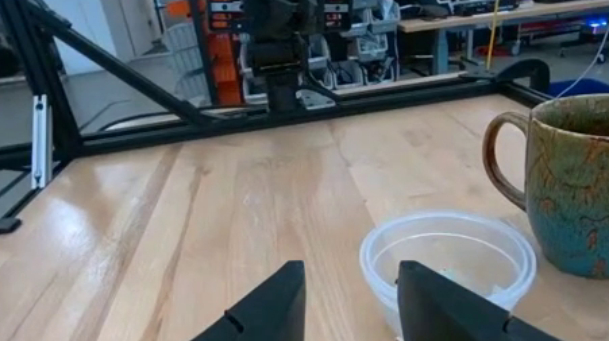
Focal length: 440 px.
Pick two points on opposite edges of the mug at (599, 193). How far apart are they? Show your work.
True span ≈ 13.4 cm
Opposite edges: (599, 95), (599, 276)
Span in pixels = 276 - 95 = 181 px
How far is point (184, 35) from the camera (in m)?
3.402
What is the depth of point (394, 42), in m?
2.792
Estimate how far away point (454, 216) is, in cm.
30.8
